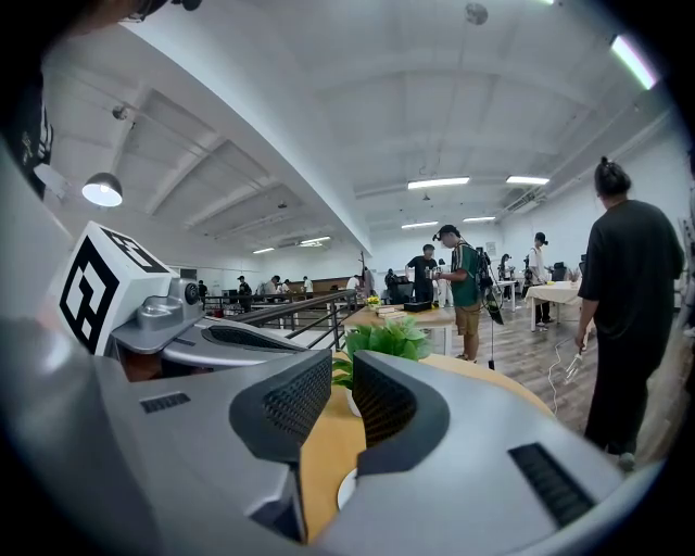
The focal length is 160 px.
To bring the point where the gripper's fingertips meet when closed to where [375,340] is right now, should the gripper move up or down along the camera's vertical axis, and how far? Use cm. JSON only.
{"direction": "down", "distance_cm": 9.7}

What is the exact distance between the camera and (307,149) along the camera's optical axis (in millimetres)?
1616

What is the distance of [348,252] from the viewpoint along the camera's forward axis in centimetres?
556.5

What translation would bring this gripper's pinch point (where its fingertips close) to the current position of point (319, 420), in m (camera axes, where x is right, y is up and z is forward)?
(-0.060, -0.341, 0.244)

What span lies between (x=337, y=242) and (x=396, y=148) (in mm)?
3524

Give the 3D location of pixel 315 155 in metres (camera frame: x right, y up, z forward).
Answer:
(-0.375, 1.503, 1.819)

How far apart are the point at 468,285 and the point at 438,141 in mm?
2765

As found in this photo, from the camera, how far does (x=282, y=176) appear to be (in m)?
1.386

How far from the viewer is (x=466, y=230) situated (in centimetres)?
508.3

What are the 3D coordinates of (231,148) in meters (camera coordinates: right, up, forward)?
(-1.968, 2.186, 2.104)

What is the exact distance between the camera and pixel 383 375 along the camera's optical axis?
76mm

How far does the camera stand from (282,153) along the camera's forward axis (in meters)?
1.128

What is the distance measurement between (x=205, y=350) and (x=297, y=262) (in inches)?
229.57

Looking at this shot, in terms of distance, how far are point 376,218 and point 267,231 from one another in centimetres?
391.8

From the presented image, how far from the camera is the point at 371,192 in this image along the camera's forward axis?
12.861 feet

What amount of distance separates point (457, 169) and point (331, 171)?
9.954 ft

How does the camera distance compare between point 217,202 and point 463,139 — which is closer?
point 463,139

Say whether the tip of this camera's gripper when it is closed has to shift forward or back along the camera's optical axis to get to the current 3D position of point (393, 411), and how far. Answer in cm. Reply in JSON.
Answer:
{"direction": "back", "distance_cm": 4.0}

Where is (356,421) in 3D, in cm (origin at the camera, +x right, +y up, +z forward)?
(3.1, -38.7, 34.2)

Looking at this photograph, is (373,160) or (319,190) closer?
(319,190)

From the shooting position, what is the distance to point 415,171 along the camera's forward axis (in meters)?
3.231

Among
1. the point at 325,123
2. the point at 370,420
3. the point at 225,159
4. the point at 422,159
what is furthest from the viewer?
the point at 422,159

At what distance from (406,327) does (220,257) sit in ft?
23.870

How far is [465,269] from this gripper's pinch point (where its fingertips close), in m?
1.814

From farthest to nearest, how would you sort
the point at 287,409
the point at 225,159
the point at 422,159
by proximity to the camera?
the point at 422,159
the point at 225,159
the point at 287,409

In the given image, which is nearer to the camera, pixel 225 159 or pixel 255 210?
pixel 225 159

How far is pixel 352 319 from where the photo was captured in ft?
5.186
